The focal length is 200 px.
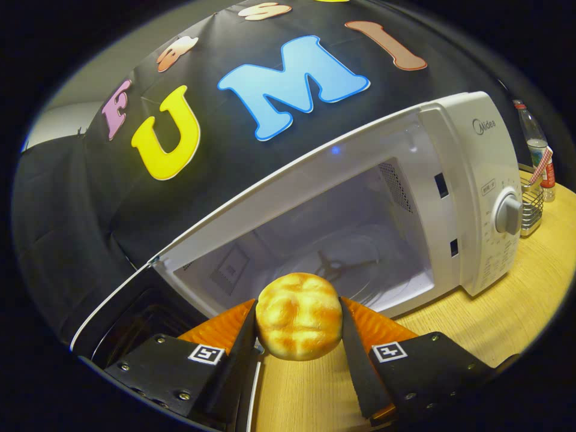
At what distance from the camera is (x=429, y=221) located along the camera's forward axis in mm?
132

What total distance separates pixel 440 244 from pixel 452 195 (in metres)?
0.055

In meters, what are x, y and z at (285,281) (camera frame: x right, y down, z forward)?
(-0.002, 0.053, 0.131)

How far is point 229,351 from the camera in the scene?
0.066 m

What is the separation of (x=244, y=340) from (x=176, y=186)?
0.608 m

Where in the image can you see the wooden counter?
[533,288]

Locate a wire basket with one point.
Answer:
[531,207]

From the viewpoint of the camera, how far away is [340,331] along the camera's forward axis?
0.327 feet

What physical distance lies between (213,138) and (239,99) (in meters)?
0.146

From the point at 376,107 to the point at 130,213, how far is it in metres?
0.924

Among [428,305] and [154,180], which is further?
[154,180]

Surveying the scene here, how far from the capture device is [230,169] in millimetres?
513

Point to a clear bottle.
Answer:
[537,147]

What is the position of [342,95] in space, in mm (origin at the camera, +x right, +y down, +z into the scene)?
(127, -343, 382)

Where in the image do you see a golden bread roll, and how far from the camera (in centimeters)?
(298,324), 9.9 centimeters

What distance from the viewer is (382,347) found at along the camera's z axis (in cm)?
5.7

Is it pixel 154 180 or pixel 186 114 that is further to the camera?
pixel 154 180

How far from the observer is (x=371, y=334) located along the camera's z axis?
0.076 meters

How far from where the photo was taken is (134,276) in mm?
142

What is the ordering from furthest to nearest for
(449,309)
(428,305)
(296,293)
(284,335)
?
(428,305) → (449,309) → (296,293) → (284,335)

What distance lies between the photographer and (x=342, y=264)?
0.999 ft
